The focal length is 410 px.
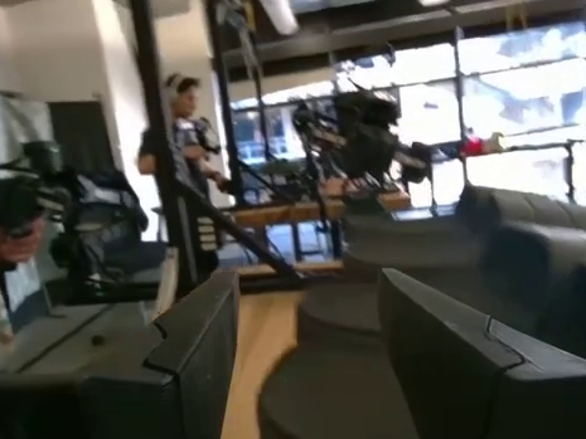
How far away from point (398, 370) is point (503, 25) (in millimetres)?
4411

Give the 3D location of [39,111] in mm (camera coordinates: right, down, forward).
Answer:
(-2005, -858, 3140)

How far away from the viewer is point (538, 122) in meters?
3.736

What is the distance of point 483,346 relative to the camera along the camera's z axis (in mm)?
68

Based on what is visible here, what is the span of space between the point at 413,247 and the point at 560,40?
4245mm

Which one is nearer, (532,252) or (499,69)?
(532,252)

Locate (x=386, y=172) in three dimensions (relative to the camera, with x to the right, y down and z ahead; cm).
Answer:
(14.0, -7.1, 62.2)

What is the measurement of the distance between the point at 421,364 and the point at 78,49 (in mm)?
4231

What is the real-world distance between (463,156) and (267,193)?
7.868ft

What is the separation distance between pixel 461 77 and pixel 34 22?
392.9 centimetres

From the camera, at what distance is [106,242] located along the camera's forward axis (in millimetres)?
938

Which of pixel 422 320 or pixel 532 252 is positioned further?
pixel 532 252

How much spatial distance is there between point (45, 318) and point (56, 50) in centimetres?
234.0

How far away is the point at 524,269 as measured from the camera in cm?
21.5

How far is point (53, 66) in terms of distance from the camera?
11.676 feet

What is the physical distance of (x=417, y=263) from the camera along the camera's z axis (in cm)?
30.1

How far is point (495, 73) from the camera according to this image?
375.7cm

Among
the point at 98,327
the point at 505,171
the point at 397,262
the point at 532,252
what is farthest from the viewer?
the point at 505,171

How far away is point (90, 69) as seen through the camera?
352.6 centimetres

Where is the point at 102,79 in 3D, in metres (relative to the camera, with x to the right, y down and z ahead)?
(-1.680, -1.235, 3.527)

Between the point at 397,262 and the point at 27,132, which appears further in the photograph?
the point at 27,132

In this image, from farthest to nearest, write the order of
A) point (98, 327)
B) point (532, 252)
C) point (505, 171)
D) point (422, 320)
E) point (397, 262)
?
point (505, 171), point (98, 327), point (397, 262), point (532, 252), point (422, 320)

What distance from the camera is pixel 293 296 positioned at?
758mm
